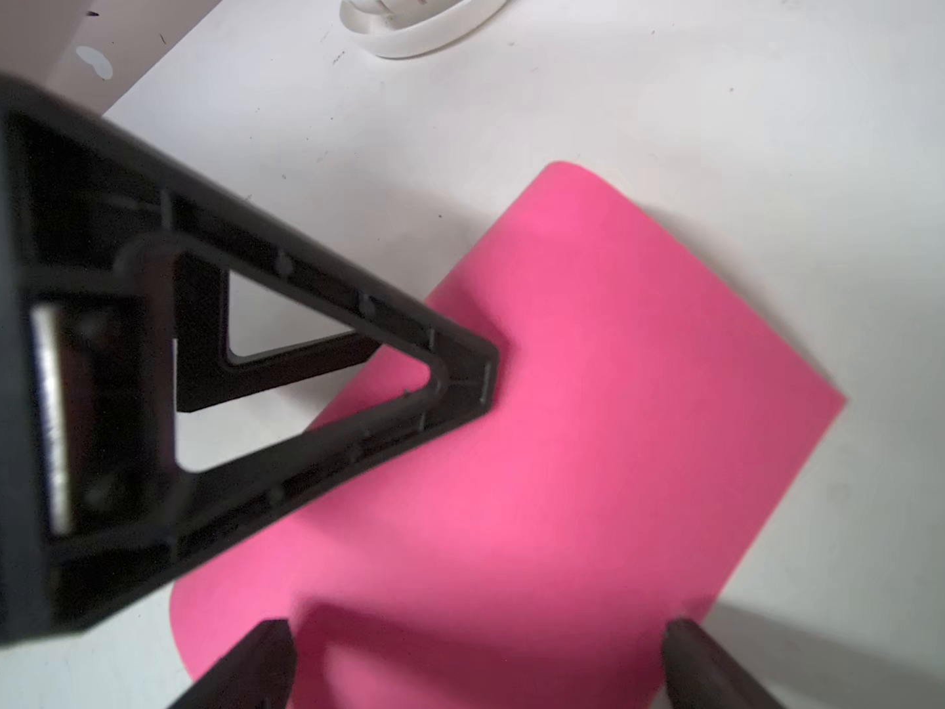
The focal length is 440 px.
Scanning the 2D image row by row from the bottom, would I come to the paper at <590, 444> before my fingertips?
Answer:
No.
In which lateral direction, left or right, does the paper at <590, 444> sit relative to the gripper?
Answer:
Right, I think.
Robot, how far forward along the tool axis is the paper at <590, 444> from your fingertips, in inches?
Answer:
The paper at <590, 444>: 1.1 inches.
